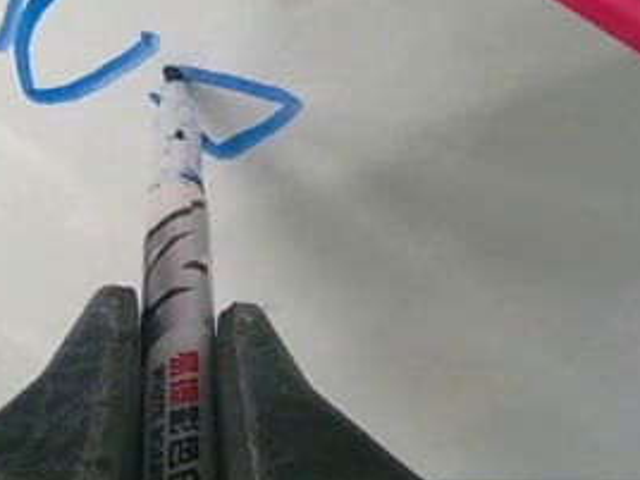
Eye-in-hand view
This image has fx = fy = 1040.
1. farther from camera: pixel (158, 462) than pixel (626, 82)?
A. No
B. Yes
A
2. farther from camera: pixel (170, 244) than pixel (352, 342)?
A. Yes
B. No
B
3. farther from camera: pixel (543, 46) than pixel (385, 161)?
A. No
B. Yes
A
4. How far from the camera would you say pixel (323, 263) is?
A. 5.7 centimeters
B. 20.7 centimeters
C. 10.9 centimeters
B
